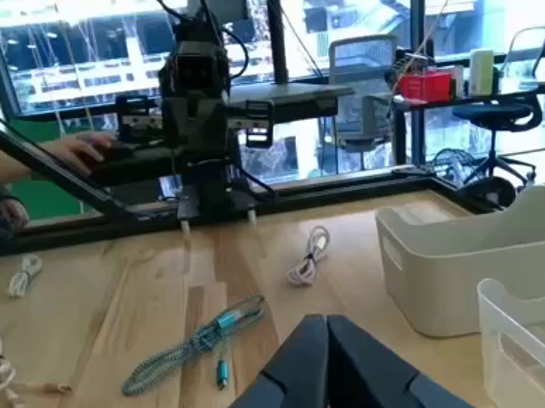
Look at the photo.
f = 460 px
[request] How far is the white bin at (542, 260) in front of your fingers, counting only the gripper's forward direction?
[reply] 24.1 cm.
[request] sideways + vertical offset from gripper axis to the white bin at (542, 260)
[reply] Right by 19.1 cm, down by 7.7 cm.
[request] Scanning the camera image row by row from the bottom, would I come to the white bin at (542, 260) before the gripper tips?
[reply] No.
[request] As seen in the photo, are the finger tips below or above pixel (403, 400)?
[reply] Above.
